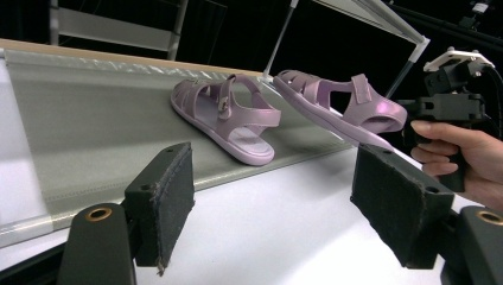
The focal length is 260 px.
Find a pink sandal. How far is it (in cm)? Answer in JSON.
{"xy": [233, 122], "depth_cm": 26.9}
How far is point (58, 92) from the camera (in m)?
0.273
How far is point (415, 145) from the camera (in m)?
0.318
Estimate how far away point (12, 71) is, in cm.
27.3
